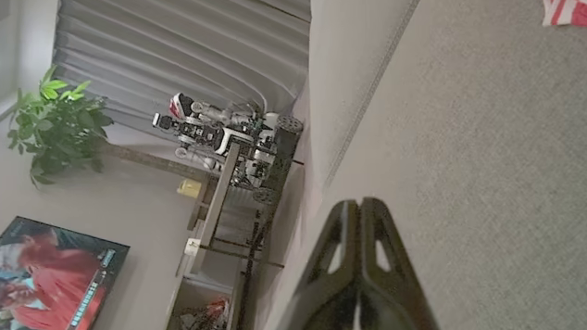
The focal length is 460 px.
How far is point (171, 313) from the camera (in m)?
2.71
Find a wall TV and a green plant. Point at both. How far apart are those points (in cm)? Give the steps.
Wall TV: at (5, 321), depth ≈ 245.9 cm
Green plant: at (55, 137), depth ≈ 346.2 cm
Difference in the image plane ≈ 114.5 cm
Depth difference = 346.2 - 245.9 = 100.3 cm
Total distance = sqrt(difference in the image plane^2 + depth difference^2) = sqrt(114.5^2 + 100.3^2) = 152.2 cm
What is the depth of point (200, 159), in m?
3.32
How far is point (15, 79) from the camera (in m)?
4.10
